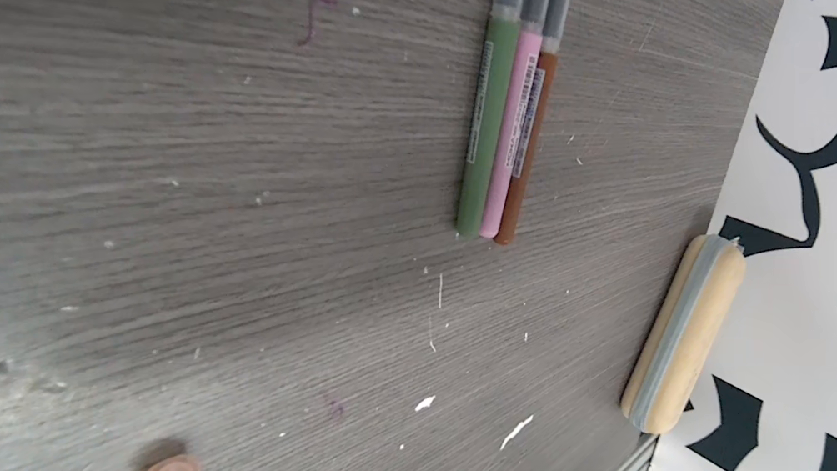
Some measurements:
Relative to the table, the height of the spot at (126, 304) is 0.0 centimeters.
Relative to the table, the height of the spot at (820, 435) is 15.7 centimeters.
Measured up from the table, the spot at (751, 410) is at 8.8 centimeters.
